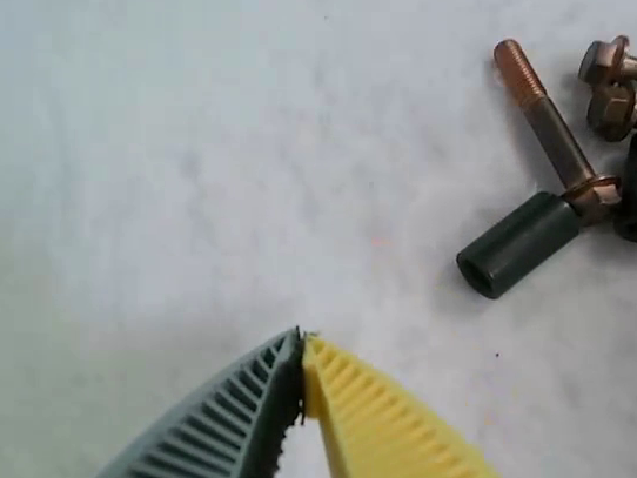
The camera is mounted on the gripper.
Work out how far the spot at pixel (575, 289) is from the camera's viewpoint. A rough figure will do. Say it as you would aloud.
seven inches
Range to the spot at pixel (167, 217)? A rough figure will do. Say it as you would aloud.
eight inches
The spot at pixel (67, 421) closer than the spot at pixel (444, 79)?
yes
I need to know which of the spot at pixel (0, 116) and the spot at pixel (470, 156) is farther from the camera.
the spot at pixel (0, 116)
